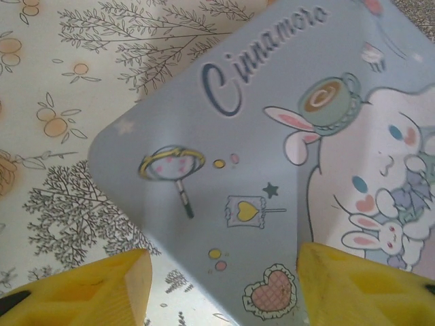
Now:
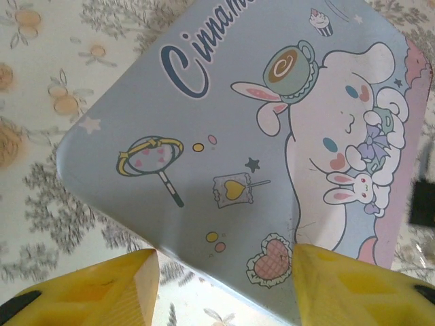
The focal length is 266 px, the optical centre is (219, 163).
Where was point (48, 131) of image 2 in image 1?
[41, 156]
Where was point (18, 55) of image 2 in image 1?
[3, 84]
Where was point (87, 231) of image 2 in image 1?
[89, 247]
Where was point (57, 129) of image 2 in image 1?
[50, 153]
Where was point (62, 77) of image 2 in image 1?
[49, 99]
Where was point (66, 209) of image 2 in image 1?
[67, 230]
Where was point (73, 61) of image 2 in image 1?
[58, 82]
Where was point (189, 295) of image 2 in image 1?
[195, 300]
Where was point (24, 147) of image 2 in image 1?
[20, 174]
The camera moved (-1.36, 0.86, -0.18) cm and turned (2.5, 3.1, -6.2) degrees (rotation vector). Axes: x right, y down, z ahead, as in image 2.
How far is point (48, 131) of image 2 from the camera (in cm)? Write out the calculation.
In image 1: (41, 156)
Lens distortion: small
Corrected for the turn = (41, 156) rotated by (-2.5, -3.1, 6.2) degrees = (21, 147)
Parallax in x = 21 - 48 = -27 px
Pixels from centre = 21 - 219 = -198 px
Depth = (focal length * move right - pixels from centre * move ahead) / parallax = (266 * (-1.36) - (-198) * (-0.18)) / (-27) = (-361.76 - 35.64) / (-27) = -397.4 / (-27) = 14.7 cm
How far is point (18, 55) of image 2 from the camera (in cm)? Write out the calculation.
In image 1: (3, 84)
Lens distortion: small
Corrected for the turn = (3, 84) rotated by (-2.5, -3.1, 6.2) degrees = (-9, 69)
Parallax in x = -9 - 18 = -27 px
Pixels from centre = -9 - 219 = -228 px
Depth = (focal length * move right - pixels from centre * move ahead) / parallax = (266 * (-1.36) - (-228) * (-0.18)) / (-27) = (-361.76 - 41.04) / (-27) = -402.8 / (-27) = 14.9 cm
